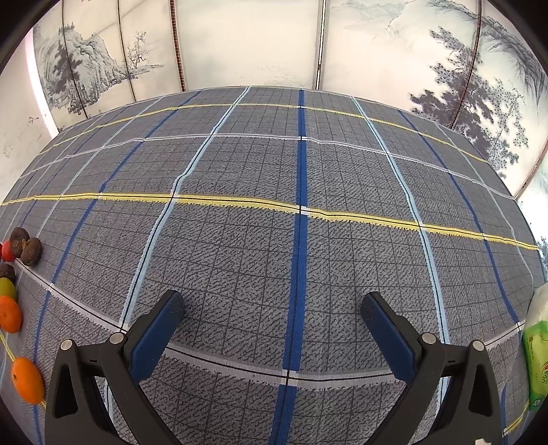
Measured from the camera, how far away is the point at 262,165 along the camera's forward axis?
185 mm

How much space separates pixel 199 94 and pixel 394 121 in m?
0.367

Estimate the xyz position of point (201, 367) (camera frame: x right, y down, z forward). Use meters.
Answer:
(-0.037, 0.071, 0.090)

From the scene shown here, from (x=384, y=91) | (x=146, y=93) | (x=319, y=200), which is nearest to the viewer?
(x=319, y=200)

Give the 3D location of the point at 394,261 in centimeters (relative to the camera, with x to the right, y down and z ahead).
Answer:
(8.4, 2.0, 12.7)

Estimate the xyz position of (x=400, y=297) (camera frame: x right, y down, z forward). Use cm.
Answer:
(8.2, 4.1, 11.2)

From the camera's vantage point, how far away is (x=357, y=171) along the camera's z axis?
0.602ft

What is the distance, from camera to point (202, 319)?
0.106 metres

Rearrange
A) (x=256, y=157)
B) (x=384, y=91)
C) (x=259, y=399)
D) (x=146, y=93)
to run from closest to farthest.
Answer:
(x=259, y=399), (x=256, y=157), (x=384, y=91), (x=146, y=93)

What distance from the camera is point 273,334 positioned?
0.335 ft

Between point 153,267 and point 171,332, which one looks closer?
point 171,332

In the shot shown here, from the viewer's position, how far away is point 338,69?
0.503 meters

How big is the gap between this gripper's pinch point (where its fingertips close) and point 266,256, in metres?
0.022

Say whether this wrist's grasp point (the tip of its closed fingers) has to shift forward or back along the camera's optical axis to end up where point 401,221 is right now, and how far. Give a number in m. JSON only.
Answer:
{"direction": "forward", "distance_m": 0.019}

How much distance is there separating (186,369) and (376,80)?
780 mm

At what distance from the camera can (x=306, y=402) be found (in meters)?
0.079

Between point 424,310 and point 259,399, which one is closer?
point 259,399

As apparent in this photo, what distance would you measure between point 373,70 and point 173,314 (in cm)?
75.6

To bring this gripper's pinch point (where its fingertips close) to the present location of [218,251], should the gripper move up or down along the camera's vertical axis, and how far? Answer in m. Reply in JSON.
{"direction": "up", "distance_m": 0.025}

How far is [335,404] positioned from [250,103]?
36.7 cm

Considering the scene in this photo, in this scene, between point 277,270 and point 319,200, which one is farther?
point 319,200

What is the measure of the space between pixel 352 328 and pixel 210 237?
0.347 feet

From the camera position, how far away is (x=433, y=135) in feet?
0.897

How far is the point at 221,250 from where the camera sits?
13.3 centimetres

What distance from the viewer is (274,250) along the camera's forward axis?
13.3cm

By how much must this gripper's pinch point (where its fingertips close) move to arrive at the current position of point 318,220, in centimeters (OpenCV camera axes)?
(3.2, -4.5, 1.8)
